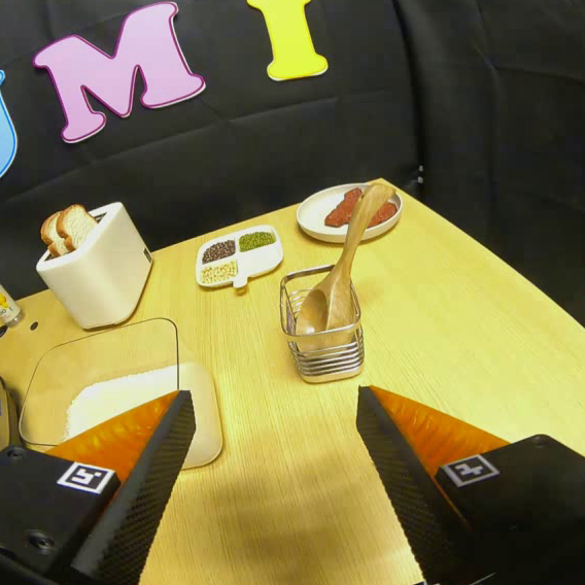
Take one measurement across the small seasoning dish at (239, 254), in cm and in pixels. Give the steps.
Real size ≈ 16.4 cm
Opposite edges: (194, 273), (281, 246)
Apparent size = √((281 − 194)² + (273 − 246)²) = 91 px
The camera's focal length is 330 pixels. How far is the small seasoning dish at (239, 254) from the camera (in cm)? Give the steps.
Distance from the camera = focal length × real size / apparent size = 330 × 16.4 / 91 = 59.5 cm
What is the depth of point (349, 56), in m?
0.730
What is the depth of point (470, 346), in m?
0.311
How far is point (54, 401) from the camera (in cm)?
34.9
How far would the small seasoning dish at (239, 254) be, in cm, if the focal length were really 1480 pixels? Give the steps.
Distance from the camera = focal length × real size / apparent size = 1480 × 16.4 / 91 = 266.7 cm
